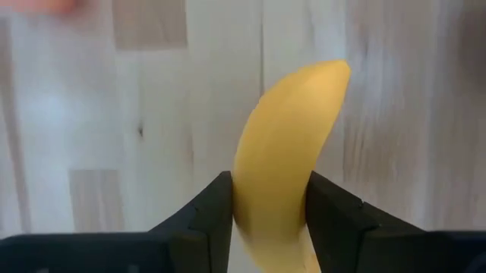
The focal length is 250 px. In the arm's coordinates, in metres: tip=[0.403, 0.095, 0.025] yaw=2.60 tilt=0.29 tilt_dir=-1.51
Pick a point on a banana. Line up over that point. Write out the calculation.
Banana: at (270, 174)
Where the gripper would land: (267, 179)
Error right in the image ~ 0.003 m
Error up in the image ~ 0.007 m
Image right, in the arm's axes = (cos(yaw), sin(yaw)) = (cos(2.60), sin(2.60)) = (-0.857, 0.516)
Image up, in the arm's axes = (-sin(yaw), cos(yaw)) = (-0.516, -0.857)
Move = error right * image right + error up * image up = 0.003 * (-0.857, 0.516) + 0.007 * (-0.516, -0.857) = (-0.006, -0.004) m
New position = tip + move = (0.403, 0.095) + (-0.006, -0.004) = (0.397, 0.091) m
Distance to move = sqrt((-0.006)**2 + (-0.004)**2) = 0.007 m
Already lined up (within 0.02 m)? 0.007 < 0.02, so yes
